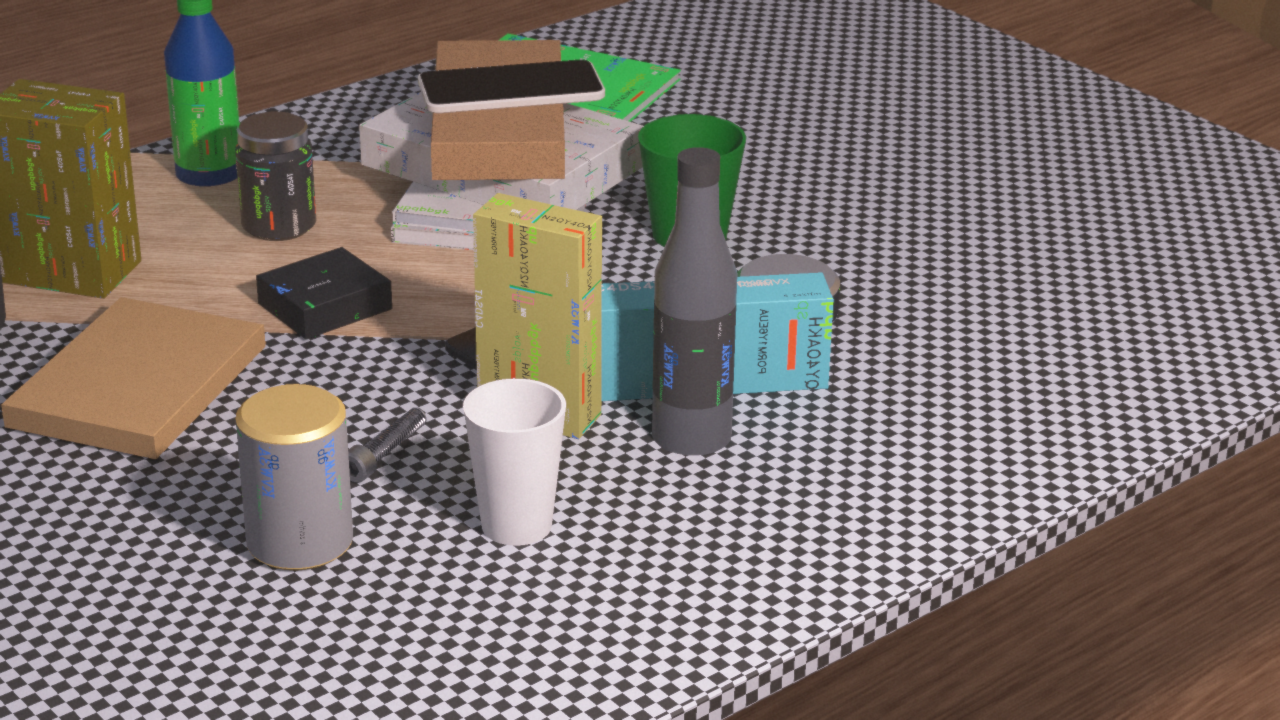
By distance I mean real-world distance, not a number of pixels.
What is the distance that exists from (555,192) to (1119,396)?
1.638 ft

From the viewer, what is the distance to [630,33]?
249.3 cm

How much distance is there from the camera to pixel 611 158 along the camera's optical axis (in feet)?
6.902

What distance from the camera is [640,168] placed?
7.054 feet

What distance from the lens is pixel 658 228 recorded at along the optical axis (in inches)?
82.03

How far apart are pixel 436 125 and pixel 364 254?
4.96 inches

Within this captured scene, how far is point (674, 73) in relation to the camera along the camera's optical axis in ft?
7.815

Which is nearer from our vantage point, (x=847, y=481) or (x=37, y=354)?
(x=847, y=481)

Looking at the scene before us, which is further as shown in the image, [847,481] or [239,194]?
[239,194]

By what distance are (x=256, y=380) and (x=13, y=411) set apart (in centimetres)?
18.8

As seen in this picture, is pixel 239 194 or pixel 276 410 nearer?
pixel 276 410

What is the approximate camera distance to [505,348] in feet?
5.945

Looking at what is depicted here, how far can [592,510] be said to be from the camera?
5.716ft

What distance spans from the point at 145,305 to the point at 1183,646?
4.563 ft

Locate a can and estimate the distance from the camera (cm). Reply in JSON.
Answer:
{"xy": [295, 476], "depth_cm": 163.1}

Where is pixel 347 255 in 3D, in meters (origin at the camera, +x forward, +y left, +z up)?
(2.007, 0.241, 0.086)

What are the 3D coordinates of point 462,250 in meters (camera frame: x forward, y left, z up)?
(2.076, 0.151, 0.093)

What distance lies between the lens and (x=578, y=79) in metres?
2.114

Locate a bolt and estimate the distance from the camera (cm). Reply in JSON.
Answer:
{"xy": [383, 444], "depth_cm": 178.3}
